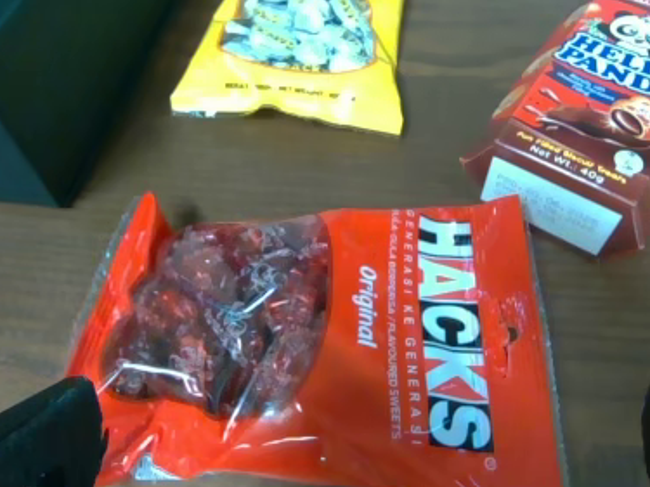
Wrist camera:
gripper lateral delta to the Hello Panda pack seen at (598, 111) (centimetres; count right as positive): 9.7
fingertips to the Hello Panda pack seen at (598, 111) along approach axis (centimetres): 15.9
